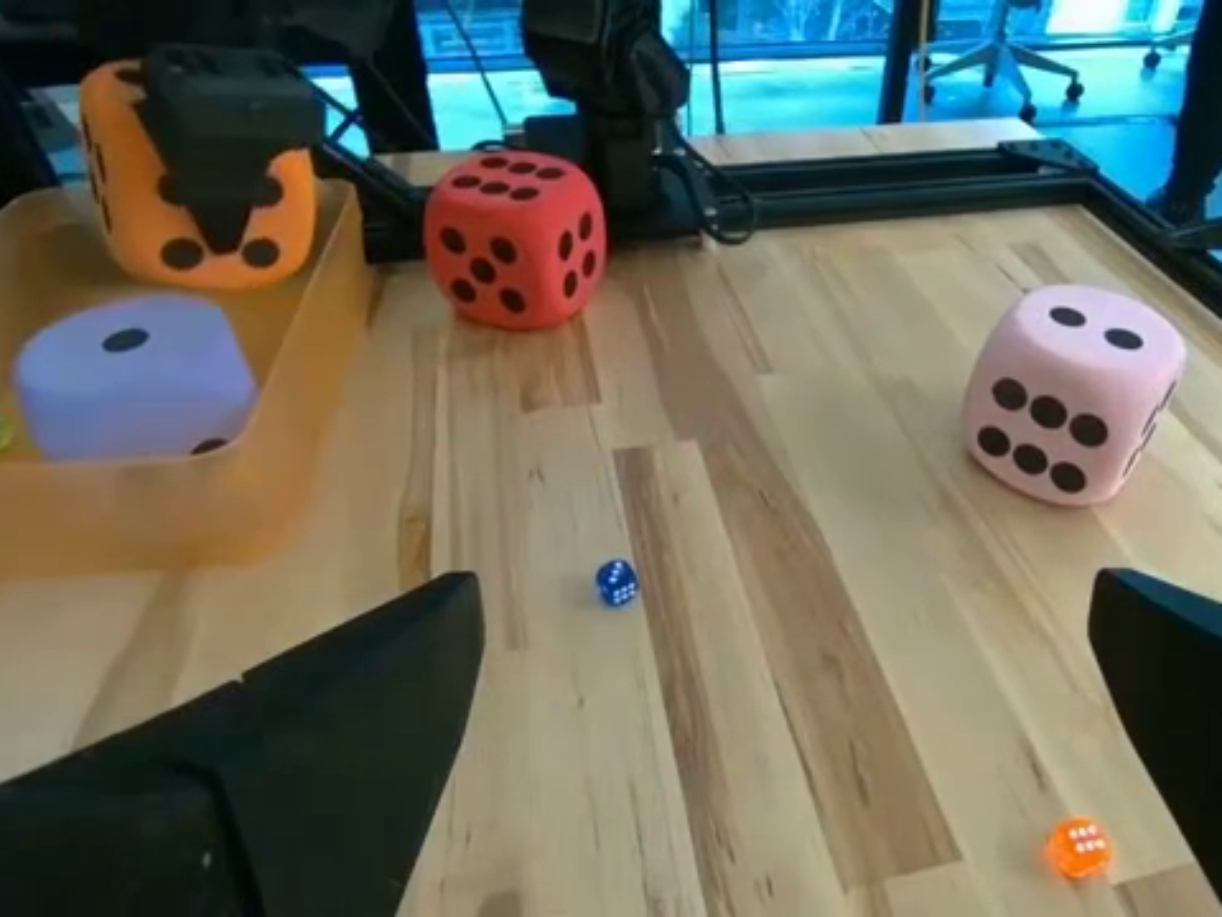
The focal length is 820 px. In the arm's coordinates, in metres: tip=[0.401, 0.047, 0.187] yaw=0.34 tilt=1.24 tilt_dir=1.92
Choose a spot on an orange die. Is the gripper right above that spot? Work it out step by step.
Orange die: pixel (164, 194)
Where the gripper would land: below the image
Offset right in the image ~ -0.254 m
Offset up in the image ~ 0.267 m
Image right, in the arm's axes = (cos(yaw), sin(yaw)) = (cos(0.34), sin(0.34)) = (0.943, 0.333)
Image up, in the arm's axes = (-sin(yaw), cos(yaw)) = (-0.333, 0.943)
Move = offset right * image right + offset up * image up = -0.254 * (0.943, 0.333) + 0.267 * (-0.333, 0.943) = (-0.328, 0.167) m
Target = tip + move = (0.401, 0.047) + (-0.328, 0.167) = (0.073, 0.214) m
Distance to move = sqrt((-0.328)**2 + 0.167**2) = 0.368 m
Lined up (within 0.02 m)? 0.368 >= 0.02, so no
